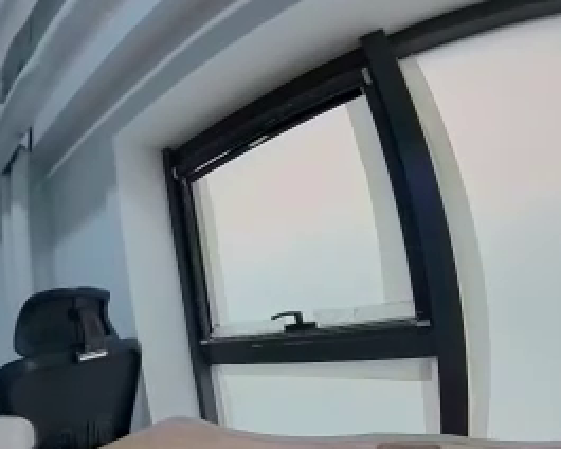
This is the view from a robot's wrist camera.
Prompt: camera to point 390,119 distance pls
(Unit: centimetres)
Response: 89.4 cm

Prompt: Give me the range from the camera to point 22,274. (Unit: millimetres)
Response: 1108 mm

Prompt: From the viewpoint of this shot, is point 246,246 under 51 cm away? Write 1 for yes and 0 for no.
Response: 0

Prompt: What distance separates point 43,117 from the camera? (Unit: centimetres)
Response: 118.9 cm

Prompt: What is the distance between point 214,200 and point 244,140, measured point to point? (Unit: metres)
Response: 0.262 m

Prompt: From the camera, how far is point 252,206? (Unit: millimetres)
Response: 1176 mm

